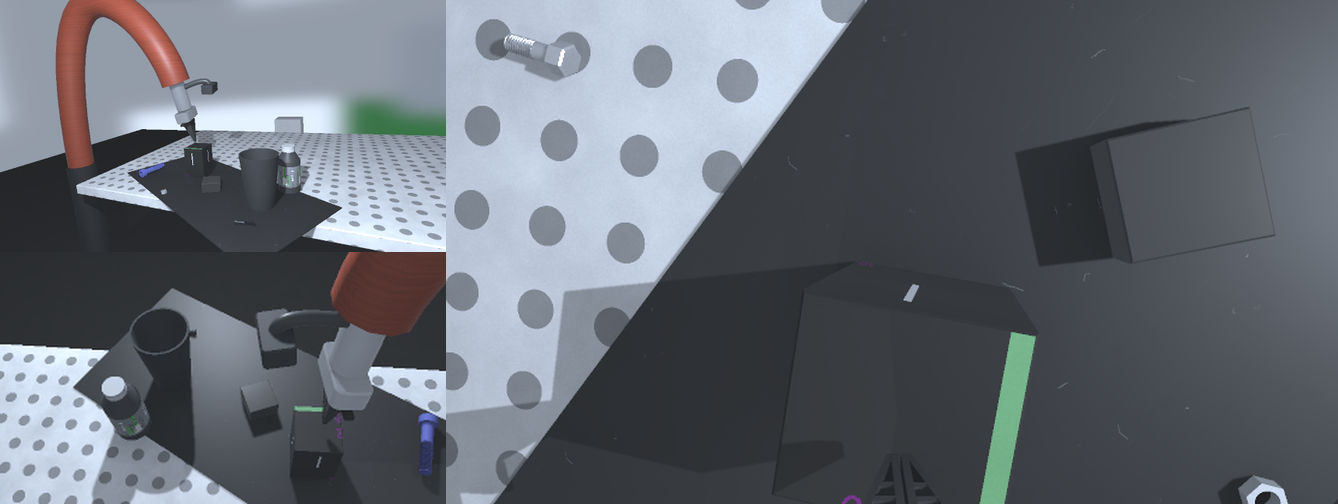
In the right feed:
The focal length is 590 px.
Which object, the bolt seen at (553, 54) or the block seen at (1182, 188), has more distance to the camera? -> The bolt.
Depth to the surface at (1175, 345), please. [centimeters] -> 22.8 centimeters.
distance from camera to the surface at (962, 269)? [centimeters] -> 23.5 centimeters.
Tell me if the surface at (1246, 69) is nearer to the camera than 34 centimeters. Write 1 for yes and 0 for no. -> 1
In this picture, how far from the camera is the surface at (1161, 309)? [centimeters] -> 22.7 centimeters.
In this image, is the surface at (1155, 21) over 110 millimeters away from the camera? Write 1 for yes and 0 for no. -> 1
